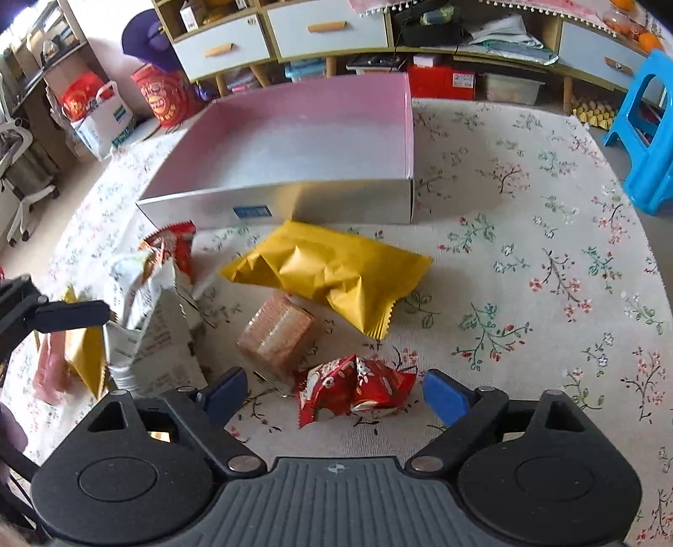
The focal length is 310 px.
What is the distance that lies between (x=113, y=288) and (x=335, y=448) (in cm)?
22.6

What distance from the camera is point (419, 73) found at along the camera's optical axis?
2.622 ft

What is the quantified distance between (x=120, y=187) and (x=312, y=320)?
1.375 ft

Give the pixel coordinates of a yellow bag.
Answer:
(333,269)

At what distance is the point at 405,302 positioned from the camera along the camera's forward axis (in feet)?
0.661

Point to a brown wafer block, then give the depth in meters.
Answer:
(274, 332), 0.183 meters

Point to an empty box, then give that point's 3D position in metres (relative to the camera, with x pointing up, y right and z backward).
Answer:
[295, 207], at (0.069, -0.033, -0.230)

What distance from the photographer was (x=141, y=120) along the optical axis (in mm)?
1311

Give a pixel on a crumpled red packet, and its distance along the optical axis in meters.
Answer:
(353, 389), 0.154 meters

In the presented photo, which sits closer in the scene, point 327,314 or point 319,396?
point 319,396

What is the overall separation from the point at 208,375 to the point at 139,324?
0.061 metres

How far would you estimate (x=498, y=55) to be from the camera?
24.93 inches

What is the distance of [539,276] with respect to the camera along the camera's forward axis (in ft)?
0.630

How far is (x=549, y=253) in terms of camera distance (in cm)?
19.9

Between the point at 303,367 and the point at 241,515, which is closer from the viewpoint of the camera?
the point at 241,515

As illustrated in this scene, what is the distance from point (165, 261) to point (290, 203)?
0.114m

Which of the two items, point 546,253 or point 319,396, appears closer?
point 319,396

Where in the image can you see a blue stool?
(643, 173)

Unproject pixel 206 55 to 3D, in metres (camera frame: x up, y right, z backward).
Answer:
(0.875, -0.476, -0.800)

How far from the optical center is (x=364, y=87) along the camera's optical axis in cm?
30.1

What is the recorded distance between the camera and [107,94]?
98.2 centimetres

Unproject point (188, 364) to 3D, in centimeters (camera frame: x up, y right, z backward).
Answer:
(-3.9, -8.8, -16.7)
